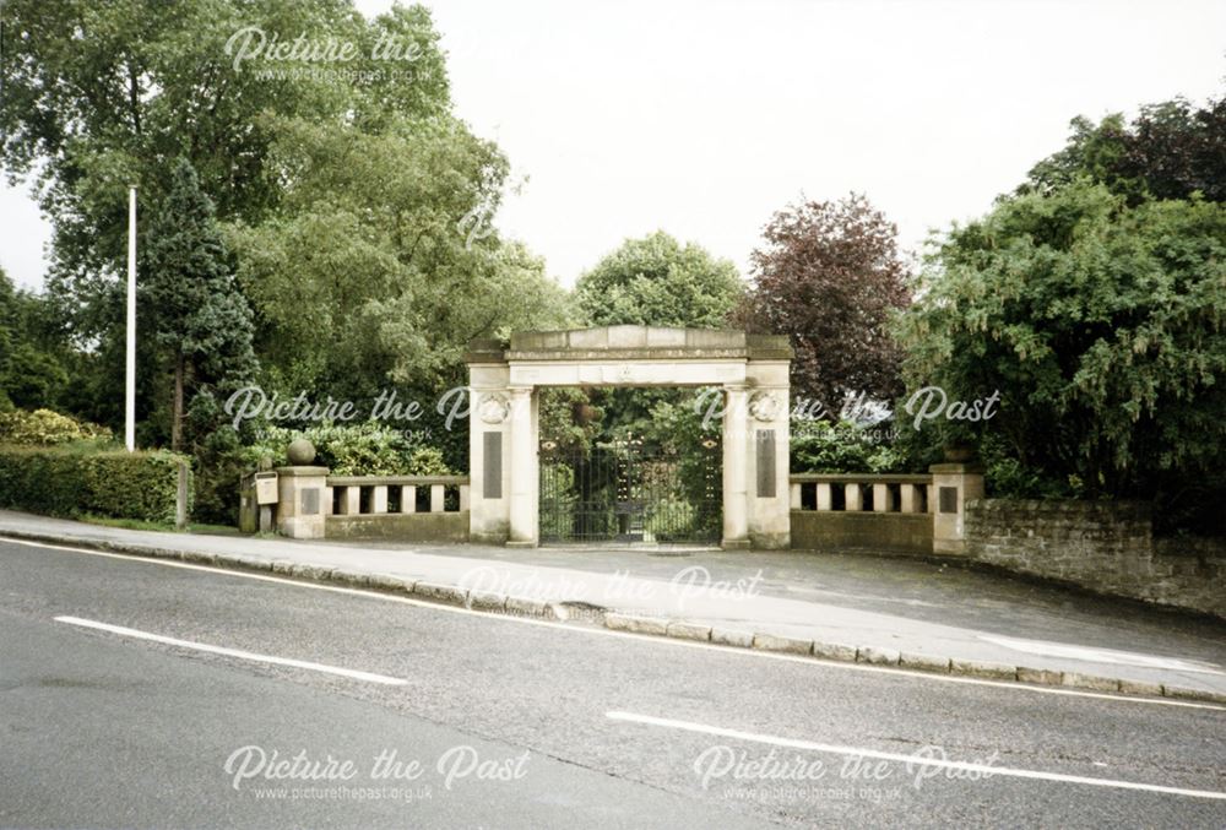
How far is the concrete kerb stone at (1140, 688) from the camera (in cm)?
846.1
